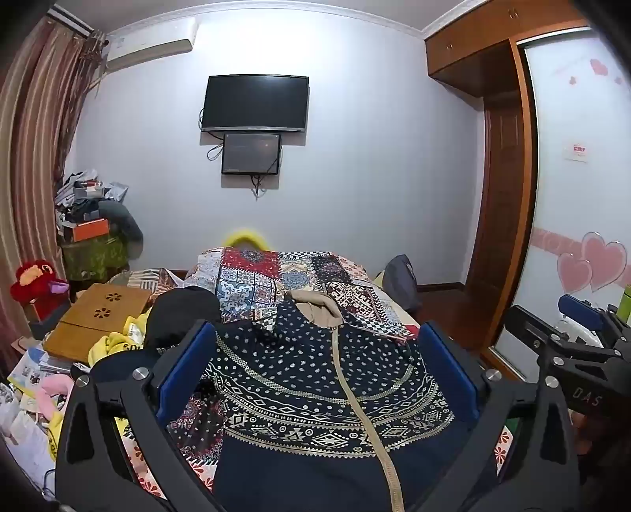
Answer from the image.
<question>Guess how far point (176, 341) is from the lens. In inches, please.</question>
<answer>Roughly 17.8 in.</answer>
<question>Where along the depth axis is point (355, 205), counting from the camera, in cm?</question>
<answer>Roughly 180.8 cm.</answer>
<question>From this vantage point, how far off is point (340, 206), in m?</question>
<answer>Roughly 1.791 m.</answer>
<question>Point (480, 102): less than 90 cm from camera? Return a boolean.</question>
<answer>False</answer>
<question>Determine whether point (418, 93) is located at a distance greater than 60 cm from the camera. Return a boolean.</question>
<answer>True</answer>
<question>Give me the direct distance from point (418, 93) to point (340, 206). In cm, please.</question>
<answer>Roughly 124.8 cm.</answer>
